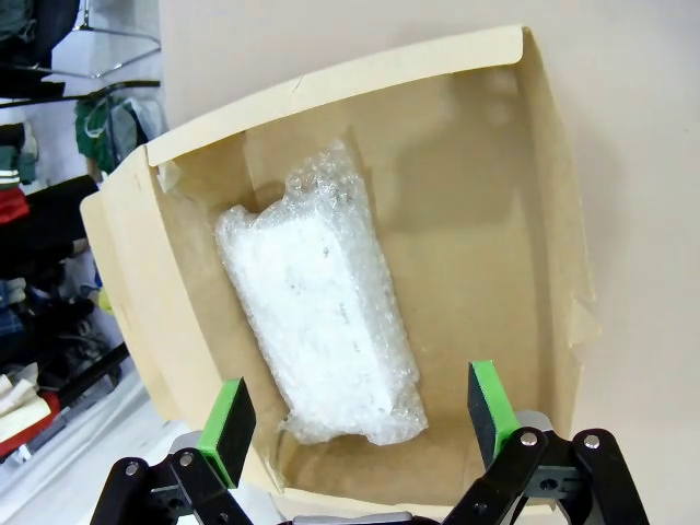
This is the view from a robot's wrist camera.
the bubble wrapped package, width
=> 8.6 cm
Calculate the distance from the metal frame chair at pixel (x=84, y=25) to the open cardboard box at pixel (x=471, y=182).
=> 136.7 cm
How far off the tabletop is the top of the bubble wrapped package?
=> 6.1 cm
